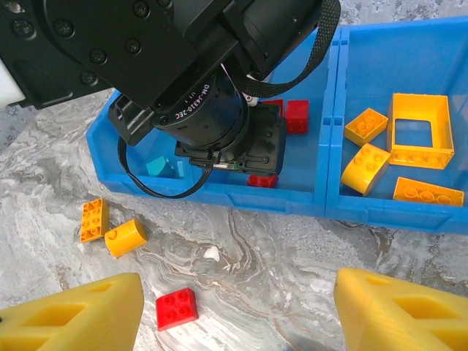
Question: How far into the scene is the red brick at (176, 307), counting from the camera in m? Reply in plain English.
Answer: The camera sees the red brick at (176, 307) at a depth of 0.311 m.

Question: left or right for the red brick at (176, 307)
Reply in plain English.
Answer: The lateral correction needed for the red brick at (176, 307) is to the left.

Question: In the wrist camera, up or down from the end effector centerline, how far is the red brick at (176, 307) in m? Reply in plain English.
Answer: The vertical component of the red brick at (176, 307)'s offset from the gripper axis, in the wrist image, is 0.192 m down.

